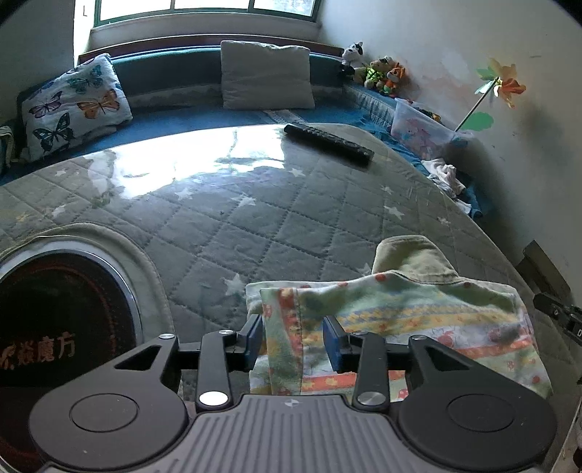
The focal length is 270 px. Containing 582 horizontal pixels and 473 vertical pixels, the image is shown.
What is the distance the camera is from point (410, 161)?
1.232m

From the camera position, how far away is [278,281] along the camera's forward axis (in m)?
0.221

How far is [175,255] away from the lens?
9.29 inches

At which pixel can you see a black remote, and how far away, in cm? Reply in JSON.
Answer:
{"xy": [327, 144], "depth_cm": 43.6}

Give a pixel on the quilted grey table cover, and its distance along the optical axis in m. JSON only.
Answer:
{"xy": [255, 226], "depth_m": 0.280}

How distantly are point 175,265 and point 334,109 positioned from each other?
1785mm

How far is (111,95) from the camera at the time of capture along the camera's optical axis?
0.999 metres

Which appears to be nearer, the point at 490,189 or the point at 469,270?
the point at 469,270

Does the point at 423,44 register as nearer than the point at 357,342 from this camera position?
No

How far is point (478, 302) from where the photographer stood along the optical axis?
0.239m

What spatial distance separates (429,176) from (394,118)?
1.690ft

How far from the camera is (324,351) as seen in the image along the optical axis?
0.183m

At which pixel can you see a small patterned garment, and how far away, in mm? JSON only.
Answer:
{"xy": [418, 309], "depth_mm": 211}

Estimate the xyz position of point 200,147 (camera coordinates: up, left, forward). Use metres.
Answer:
(0.170, 0.146, 0.382)

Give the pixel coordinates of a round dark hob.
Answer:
(55, 328)

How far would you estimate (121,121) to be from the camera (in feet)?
3.539

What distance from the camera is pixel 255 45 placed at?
1.278 metres

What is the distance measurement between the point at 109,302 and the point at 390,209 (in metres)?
0.347

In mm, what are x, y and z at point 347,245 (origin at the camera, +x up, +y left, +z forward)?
(10, -58, 283)

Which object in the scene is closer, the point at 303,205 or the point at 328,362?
the point at 328,362

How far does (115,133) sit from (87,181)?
1124 mm
